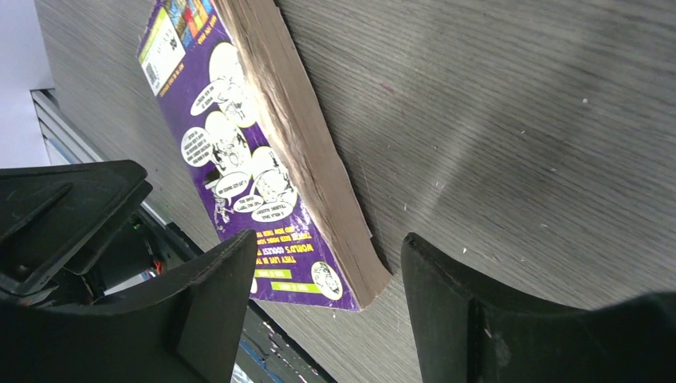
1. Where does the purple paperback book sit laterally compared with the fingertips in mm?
left: 81
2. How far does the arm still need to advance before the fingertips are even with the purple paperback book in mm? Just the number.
105
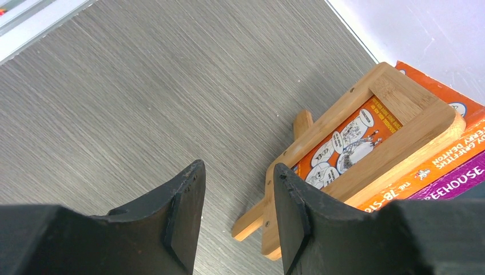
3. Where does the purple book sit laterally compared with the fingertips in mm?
right: 161
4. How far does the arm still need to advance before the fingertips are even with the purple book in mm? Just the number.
8
